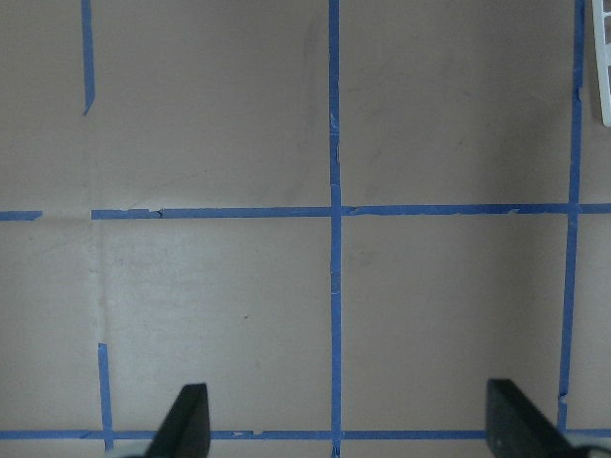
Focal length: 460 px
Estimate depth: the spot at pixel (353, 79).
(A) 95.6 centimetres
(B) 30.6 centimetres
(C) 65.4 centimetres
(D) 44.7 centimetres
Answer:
(D) 44.7 centimetres
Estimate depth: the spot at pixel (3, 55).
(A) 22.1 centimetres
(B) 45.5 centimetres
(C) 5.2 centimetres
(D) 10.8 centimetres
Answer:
(B) 45.5 centimetres
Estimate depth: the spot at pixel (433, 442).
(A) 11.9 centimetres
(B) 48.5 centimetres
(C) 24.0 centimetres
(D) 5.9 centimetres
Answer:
(B) 48.5 centimetres
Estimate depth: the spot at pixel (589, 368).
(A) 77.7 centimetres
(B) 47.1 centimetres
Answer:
(B) 47.1 centimetres
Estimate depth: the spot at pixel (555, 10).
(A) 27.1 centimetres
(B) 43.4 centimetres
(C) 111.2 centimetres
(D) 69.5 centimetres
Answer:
(B) 43.4 centimetres
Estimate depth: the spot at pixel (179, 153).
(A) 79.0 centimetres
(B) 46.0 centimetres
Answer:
(B) 46.0 centimetres
